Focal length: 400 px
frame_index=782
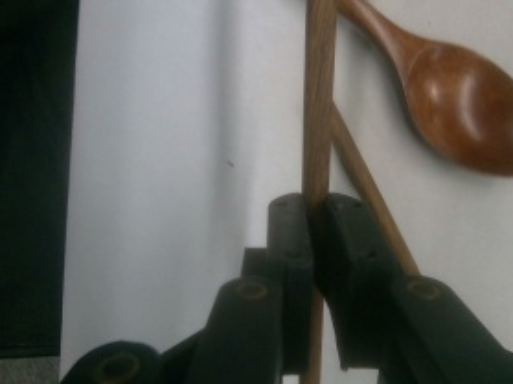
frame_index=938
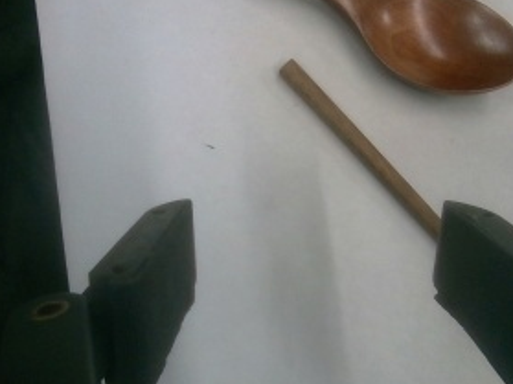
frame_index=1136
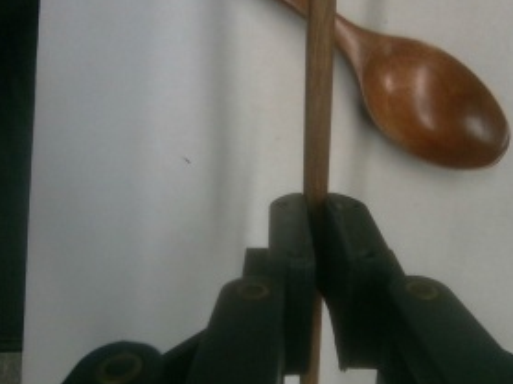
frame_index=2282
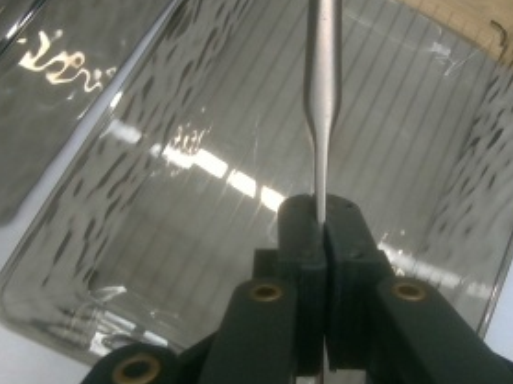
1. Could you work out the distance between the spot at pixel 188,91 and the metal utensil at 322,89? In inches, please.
4.8
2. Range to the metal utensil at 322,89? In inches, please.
4.0
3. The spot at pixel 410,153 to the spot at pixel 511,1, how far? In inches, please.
4.3
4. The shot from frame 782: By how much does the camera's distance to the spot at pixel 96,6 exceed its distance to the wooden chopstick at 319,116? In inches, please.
2.2
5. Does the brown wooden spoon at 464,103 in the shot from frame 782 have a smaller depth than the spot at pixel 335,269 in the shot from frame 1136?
nope
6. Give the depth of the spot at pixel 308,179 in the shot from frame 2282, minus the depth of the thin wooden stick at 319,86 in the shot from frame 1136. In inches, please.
5.5
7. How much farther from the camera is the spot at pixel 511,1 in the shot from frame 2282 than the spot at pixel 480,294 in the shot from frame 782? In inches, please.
2.1
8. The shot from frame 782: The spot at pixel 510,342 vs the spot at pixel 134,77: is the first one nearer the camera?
nope
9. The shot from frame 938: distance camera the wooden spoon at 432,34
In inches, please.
5.7
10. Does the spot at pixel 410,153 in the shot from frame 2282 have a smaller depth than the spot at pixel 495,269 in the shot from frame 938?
nope
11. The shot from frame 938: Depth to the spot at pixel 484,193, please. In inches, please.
6.3
